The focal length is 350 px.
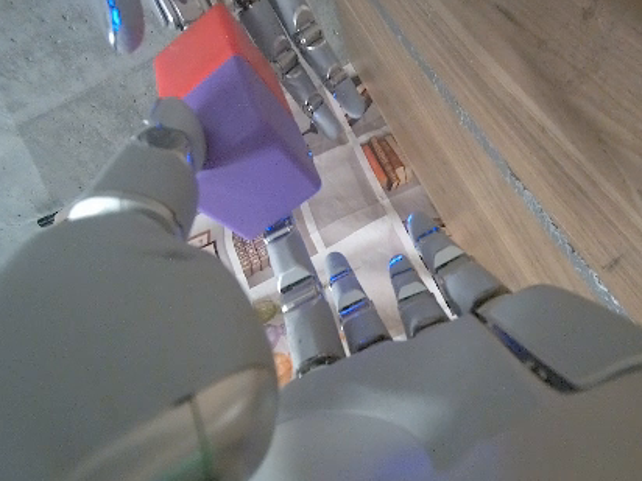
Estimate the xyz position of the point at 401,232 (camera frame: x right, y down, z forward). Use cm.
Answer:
(14.8, -1.2, 62.1)

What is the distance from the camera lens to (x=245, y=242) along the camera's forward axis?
0.727 m

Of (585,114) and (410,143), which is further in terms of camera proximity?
(410,143)

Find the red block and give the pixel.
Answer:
(201, 50)

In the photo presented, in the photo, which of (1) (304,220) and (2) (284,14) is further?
(1) (304,220)

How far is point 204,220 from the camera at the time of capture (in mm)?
795

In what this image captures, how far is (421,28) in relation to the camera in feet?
1.273

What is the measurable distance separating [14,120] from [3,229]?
1.135ft

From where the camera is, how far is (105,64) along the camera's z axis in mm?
779

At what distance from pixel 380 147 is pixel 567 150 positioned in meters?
0.538

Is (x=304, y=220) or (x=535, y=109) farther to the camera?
(x=304, y=220)

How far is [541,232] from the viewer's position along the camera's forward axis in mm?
293

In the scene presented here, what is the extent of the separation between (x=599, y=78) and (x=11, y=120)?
1019 millimetres

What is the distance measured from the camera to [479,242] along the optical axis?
458 mm

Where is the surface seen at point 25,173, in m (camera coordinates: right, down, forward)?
(-0.676, -0.139, 0.921)

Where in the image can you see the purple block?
[246, 128]

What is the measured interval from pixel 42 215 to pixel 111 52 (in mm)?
493

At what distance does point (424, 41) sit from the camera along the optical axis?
15.46 inches

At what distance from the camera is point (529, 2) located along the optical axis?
0.702 feet
